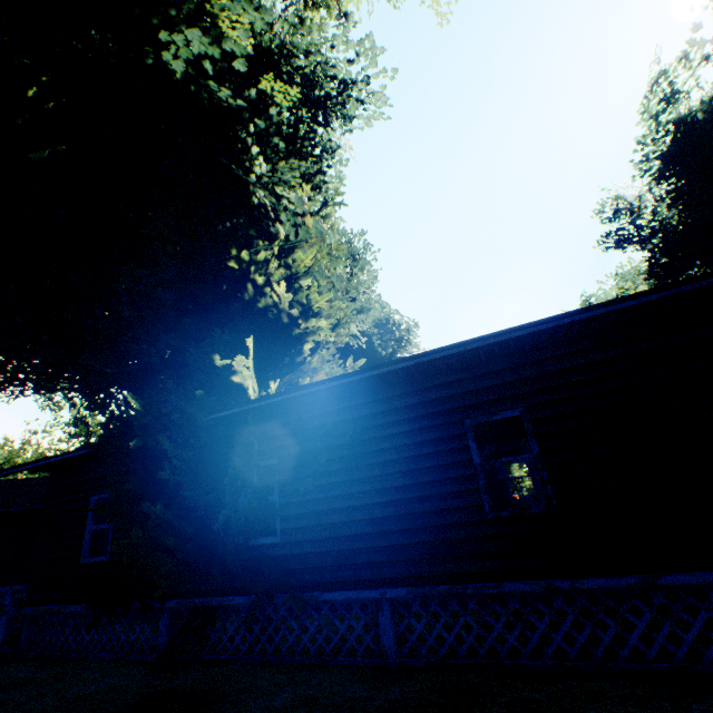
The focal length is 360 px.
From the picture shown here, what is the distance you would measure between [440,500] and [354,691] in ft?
9.47

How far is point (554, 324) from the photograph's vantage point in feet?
16.5

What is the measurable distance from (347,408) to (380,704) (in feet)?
14.5

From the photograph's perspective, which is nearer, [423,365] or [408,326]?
[423,365]

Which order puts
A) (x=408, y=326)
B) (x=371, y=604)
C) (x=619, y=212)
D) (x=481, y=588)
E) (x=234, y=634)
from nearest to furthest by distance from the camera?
(x=481, y=588)
(x=371, y=604)
(x=234, y=634)
(x=408, y=326)
(x=619, y=212)

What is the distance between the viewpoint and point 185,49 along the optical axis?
621cm

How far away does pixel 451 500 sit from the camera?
5.99 meters

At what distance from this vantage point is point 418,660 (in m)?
5.55

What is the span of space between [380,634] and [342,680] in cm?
83

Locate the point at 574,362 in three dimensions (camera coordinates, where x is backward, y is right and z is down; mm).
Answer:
(-5891, 3599, 101)

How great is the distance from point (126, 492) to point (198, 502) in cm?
321

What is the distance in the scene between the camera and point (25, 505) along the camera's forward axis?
17.2 meters

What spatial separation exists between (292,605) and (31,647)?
8873 millimetres

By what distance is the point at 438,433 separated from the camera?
6426 millimetres

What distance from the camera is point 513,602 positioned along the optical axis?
17.4 ft

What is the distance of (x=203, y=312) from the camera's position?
9.01 metres

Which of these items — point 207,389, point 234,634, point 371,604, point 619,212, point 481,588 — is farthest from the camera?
point 619,212

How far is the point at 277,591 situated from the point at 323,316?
675cm

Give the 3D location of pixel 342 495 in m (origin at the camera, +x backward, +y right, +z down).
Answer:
(-6.79, -0.27, 2.64)

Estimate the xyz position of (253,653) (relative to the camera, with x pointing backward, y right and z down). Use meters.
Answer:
(-6.62, -1.91, 5.51)

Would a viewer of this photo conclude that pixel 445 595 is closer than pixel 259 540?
Yes

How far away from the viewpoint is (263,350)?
30.2ft
